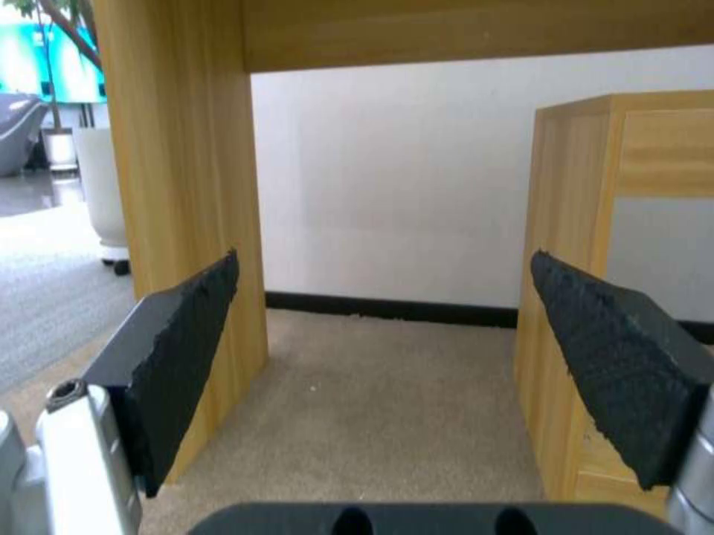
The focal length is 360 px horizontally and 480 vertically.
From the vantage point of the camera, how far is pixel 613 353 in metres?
0.09

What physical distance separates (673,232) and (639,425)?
3.768 feet

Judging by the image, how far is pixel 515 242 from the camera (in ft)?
3.42

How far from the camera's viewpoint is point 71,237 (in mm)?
2139

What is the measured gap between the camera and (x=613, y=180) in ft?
1.44

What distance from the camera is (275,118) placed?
1127mm

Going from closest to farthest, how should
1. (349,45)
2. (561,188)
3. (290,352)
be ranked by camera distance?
(561,188) < (349,45) < (290,352)

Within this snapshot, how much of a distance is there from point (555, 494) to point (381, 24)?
2.371ft

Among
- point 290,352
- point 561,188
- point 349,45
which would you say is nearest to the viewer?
point 561,188

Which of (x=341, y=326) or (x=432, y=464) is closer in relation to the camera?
(x=432, y=464)

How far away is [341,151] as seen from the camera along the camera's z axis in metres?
1.10

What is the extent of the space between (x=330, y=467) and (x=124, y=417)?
25.40 inches

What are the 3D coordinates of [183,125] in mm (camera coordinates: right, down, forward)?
(-297, -176, 610)

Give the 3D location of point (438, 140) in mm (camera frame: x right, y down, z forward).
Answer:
(228, -267, 1041)

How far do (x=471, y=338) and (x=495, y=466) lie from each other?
0.41 m

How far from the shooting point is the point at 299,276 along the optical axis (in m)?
1.21

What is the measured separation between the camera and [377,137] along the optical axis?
42.30 inches

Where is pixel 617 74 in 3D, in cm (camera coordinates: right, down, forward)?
(65.6, -36.1, 91.5)

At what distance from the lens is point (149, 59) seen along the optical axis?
20.96 inches

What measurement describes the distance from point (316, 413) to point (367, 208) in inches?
20.21

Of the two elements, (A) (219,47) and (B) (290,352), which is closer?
(A) (219,47)

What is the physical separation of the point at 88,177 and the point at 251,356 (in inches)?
45.41

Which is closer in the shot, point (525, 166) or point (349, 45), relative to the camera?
point (349, 45)
